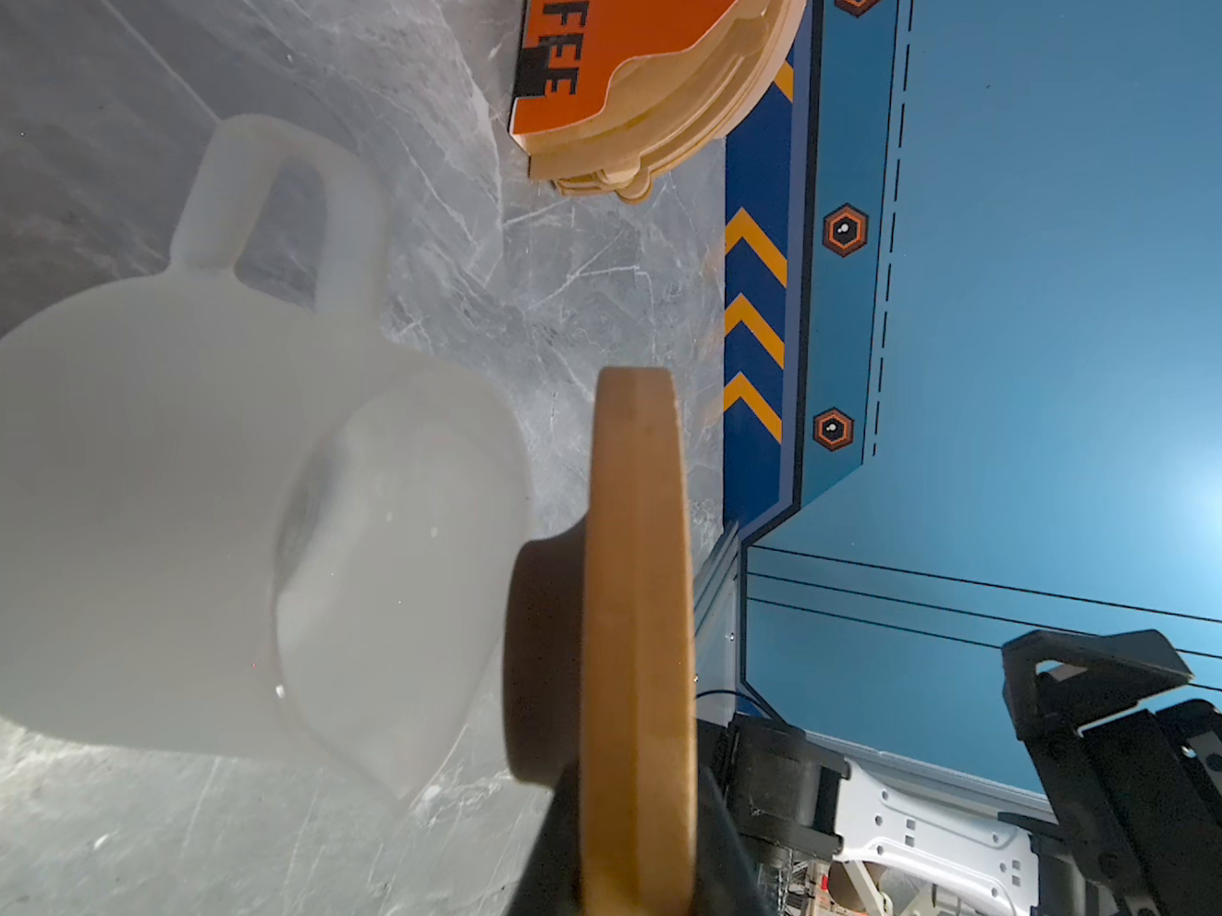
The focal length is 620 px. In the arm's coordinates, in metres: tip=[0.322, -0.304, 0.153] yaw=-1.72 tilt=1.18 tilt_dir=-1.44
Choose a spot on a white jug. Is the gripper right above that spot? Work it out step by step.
White jug: pixel (153, 499)
Spot straight below the gripper: (535, 776)
Offset right in the image ≈ -0.013 m
Offset up in the image ≈ 0.040 m
Image right, in the arm's axes = (cos(yaw), sin(yaw)) = (cos(-1.72), sin(-1.72)) = (-0.149, -0.989)
Image up, in the arm's axes = (-sin(yaw), cos(yaw)) = (0.989, -0.149)
Move = offset right × image right + offset up × image up = -0.013 × (-0.149, -0.989) + 0.040 × (0.989, -0.149) = (0.041, 0.007) m
Goal = tip + move = (0.322, -0.304) + (0.041, 0.007) = (0.363, -0.297) m
Distance to move = √(0.041² + 0.007²) = 0.042 m
Lined up (within 0.02 m)? 0.042 ≥ 0.02, so no
